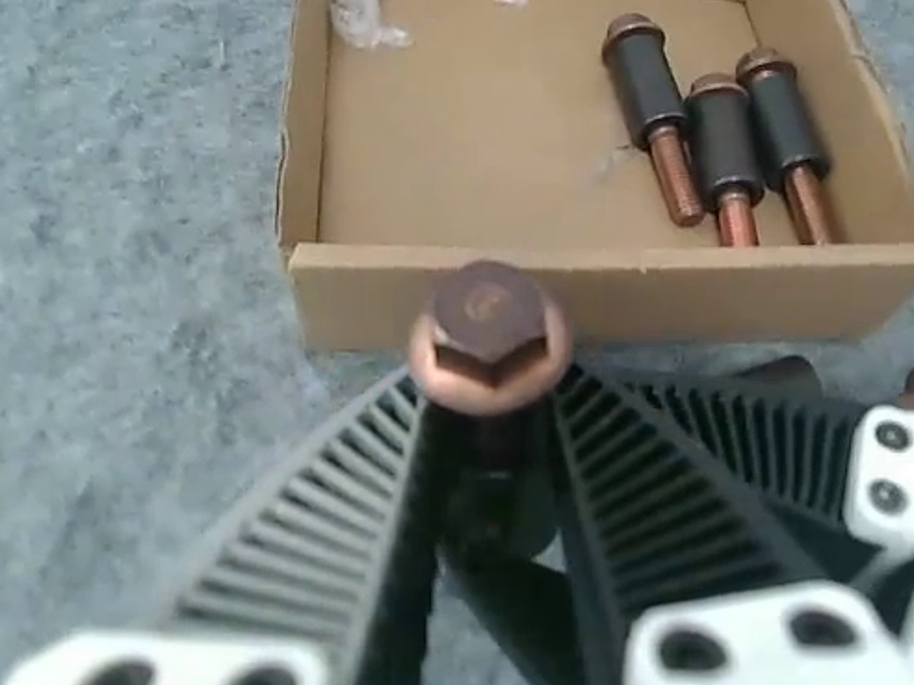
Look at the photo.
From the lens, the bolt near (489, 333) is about 10.4 cm away.
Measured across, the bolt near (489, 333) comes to 1.9 cm.
